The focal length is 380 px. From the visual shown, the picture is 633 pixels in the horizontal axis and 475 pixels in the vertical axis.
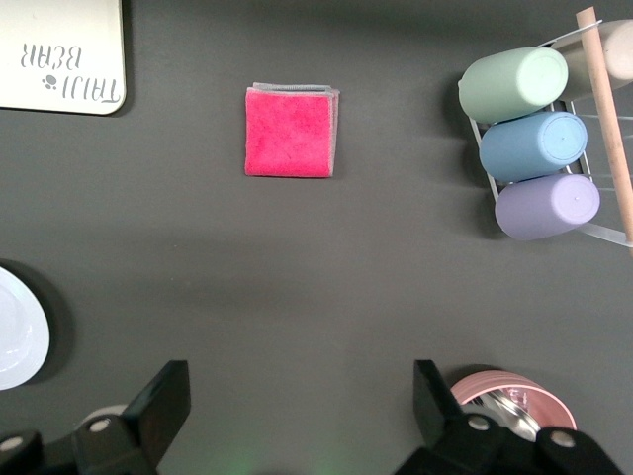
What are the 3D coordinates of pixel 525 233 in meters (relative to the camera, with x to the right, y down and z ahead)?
(0.245, -0.007, 0.451)

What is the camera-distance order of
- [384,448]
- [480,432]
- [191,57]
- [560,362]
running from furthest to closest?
[384,448]
[560,362]
[191,57]
[480,432]

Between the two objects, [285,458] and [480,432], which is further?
[285,458]

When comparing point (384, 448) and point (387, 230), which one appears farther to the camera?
point (384, 448)

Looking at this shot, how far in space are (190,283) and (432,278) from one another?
14.53 inches

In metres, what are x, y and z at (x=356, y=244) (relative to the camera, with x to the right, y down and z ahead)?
(0.055, 0.009, 0.566)

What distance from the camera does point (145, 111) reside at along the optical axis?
52.9cm

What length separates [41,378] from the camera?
2.087 feet

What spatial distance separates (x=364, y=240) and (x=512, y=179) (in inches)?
8.35

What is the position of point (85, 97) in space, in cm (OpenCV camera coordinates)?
(-32.4, -19.6, 52.5)

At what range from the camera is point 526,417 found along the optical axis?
562 mm

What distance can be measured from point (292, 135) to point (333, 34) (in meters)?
0.142

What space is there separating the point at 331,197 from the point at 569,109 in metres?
0.329

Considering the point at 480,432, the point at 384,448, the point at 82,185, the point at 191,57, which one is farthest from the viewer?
the point at 384,448

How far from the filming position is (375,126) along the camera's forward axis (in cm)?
52.5

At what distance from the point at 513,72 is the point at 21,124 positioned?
637 mm

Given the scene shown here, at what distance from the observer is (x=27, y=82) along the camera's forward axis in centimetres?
52.5

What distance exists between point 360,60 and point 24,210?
1.762 ft

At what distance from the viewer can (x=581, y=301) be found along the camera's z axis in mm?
578

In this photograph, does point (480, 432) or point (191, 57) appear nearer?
point (480, 432)

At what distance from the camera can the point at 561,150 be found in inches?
15.26

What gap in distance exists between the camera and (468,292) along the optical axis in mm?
579

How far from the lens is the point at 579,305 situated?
580 mm
